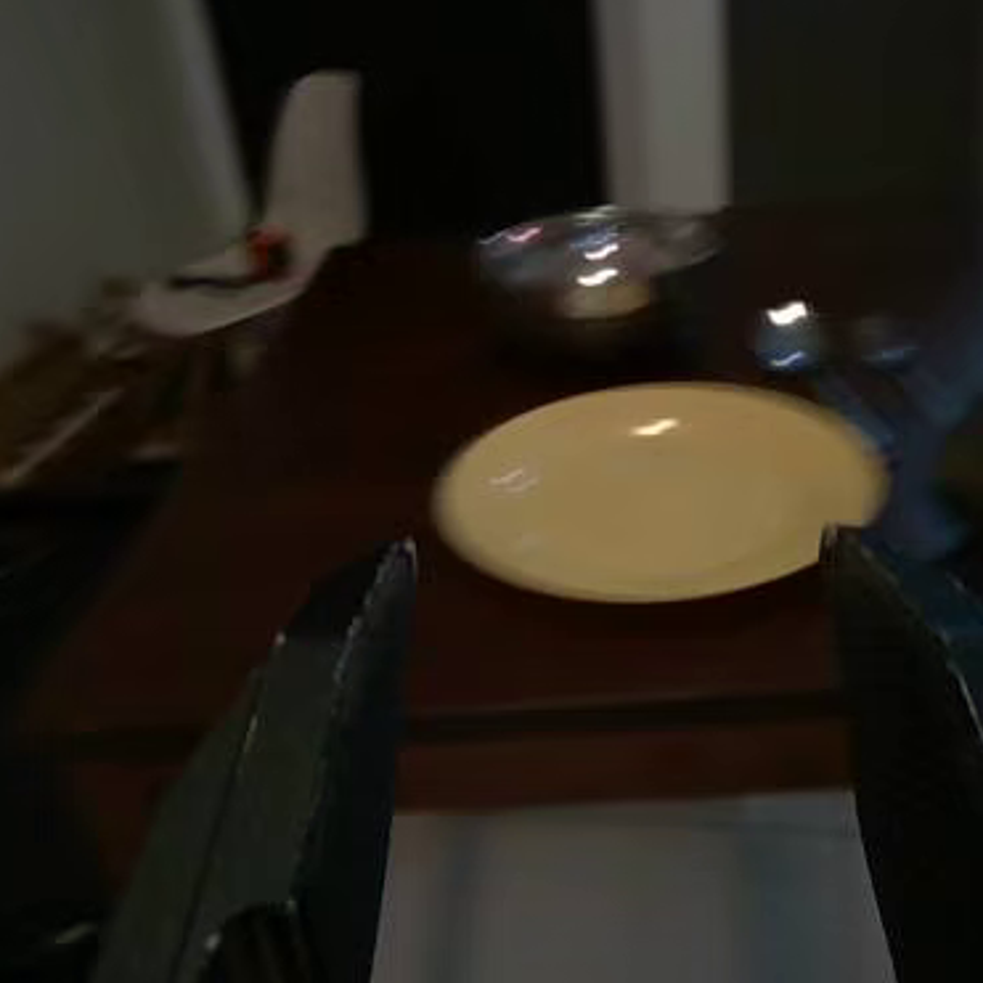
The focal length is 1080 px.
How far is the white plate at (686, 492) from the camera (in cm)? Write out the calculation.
Actual size ≈ 20.7 cm
Edges: (435, 492), (883, 492)
Apparent size = 883 − 435 = 448 px
Depth = focal length × actual size ÷ apparent size = 1080 × 20.7 ÷ 448 = 49.9 cm
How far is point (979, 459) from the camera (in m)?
0.423
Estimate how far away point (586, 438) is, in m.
0.576
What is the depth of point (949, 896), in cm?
7.7
